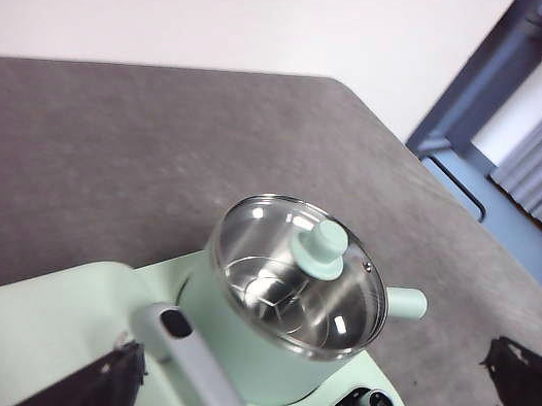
* **the lid at pixel 308,302 camera depth:** 39.8 centimeters
